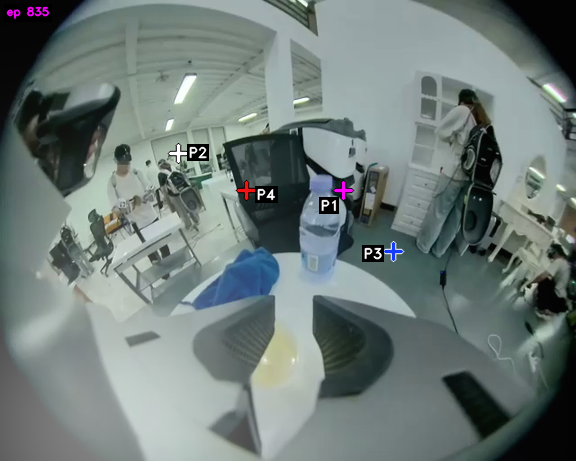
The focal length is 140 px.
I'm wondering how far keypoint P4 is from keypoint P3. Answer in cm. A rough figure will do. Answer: Roughly 141 cm
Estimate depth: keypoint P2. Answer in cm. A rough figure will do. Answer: Roughly 403 cm
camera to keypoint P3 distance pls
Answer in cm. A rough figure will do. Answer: Roughly 116 cm
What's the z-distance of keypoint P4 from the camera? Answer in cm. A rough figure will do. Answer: Roughly 70 cm
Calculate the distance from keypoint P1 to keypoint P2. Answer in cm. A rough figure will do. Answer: Roughly 642 cm
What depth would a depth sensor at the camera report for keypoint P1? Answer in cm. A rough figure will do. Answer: Roughly 97 cm
